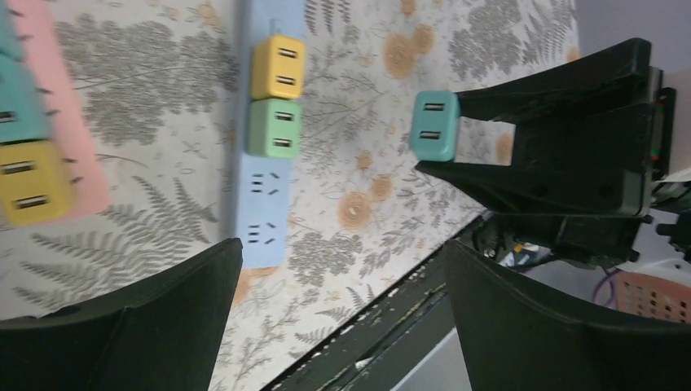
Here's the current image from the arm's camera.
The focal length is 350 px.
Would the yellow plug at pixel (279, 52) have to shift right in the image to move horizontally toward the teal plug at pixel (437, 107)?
Yes
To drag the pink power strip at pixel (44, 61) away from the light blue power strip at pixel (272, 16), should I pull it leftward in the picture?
Yes
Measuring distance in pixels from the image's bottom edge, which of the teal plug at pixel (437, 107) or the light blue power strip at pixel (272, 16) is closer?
The teal plug
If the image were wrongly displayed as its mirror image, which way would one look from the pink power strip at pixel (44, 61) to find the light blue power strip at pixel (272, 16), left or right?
Left
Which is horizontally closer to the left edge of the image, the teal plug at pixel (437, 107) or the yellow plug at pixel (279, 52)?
The yellow plug
